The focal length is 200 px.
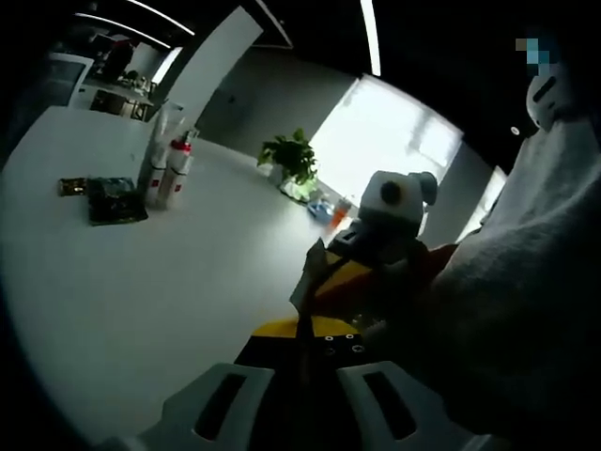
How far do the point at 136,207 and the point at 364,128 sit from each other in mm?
2695

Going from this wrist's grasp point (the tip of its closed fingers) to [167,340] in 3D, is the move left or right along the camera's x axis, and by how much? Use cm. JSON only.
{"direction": "left", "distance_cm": 14.1}

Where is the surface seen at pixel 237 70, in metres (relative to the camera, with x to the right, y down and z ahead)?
(-1.251, -2.866, 2.716)

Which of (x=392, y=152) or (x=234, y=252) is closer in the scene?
(x=234, y=252)

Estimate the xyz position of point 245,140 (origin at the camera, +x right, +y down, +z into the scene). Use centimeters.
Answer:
(-91.8, -132.2, 281.0)

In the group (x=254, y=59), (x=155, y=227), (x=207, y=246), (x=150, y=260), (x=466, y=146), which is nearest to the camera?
(x=150, y=260)

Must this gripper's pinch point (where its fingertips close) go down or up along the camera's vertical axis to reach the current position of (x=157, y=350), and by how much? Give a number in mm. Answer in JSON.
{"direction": "down", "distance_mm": 75}

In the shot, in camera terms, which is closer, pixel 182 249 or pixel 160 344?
pixel 160 344

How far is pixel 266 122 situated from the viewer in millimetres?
2695

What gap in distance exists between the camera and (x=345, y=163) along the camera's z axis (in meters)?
2.49

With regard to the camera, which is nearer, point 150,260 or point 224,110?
point 150,260

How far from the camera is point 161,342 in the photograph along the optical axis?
0.454 feet

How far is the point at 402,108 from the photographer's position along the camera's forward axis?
84.91 inches

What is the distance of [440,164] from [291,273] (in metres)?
2.62

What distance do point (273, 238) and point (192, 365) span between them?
0.41 meters

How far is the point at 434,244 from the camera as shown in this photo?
7.168ft

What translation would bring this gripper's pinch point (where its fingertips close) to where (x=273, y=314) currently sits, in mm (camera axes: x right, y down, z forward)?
(-45, 88, 163)

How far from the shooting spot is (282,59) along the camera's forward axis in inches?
99.24

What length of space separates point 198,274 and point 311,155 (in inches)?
43.85

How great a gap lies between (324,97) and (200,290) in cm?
296.8

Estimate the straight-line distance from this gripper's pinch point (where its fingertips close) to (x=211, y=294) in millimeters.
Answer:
181

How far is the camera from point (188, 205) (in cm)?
39.8

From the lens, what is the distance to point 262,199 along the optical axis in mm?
786

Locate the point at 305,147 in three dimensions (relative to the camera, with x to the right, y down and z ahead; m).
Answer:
(0.007, -0.489, 1.194)

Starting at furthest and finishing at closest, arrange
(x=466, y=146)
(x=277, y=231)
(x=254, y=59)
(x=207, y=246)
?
(x=254, y=59), (x=466, y=146), (x=277, y=231), (x=207, y=246)

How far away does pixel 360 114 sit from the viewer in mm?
2356

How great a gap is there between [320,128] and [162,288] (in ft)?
9.04
